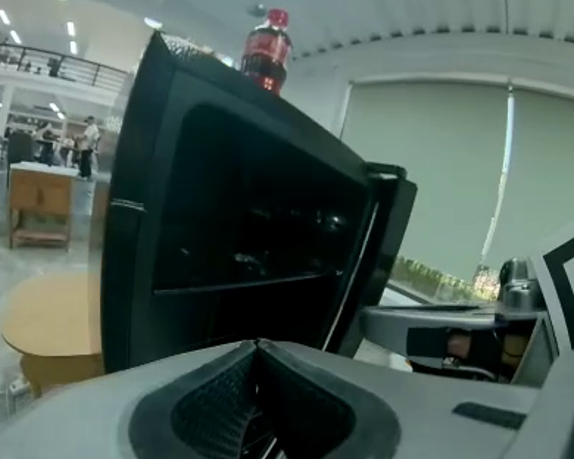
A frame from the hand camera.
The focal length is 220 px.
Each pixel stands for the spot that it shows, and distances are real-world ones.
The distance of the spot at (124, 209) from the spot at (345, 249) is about 327 millimetres.
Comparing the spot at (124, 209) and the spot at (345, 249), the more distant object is the spot at (345, 249).
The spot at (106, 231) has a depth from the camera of 105 millimetres.
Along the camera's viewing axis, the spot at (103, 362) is 120 millimetres out.
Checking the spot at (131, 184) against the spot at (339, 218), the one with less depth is the spot at (131, 184).
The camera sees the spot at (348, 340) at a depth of 386 millimetres.
